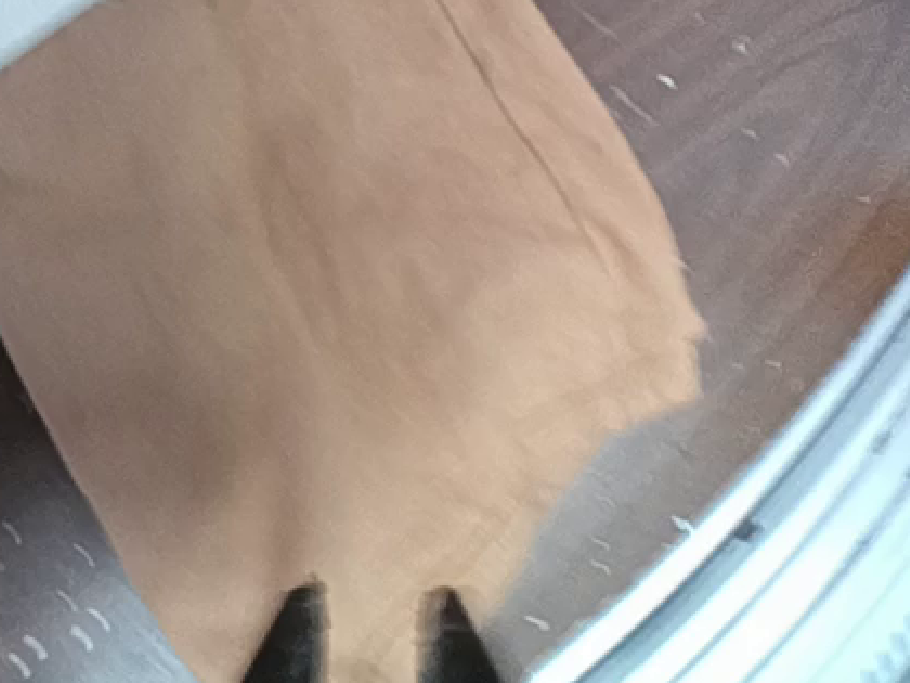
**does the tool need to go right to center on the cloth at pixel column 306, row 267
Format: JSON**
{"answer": false}

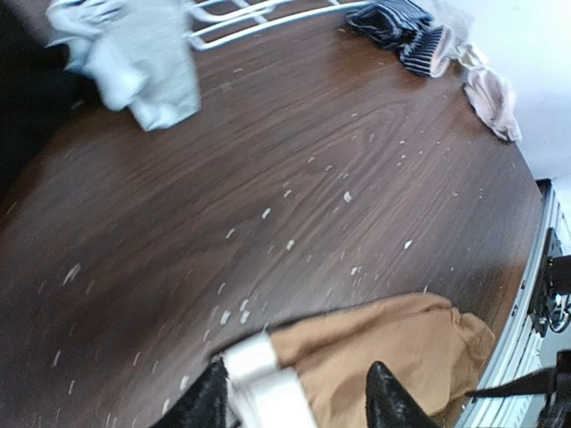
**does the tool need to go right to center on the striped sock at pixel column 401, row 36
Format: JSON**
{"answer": true}

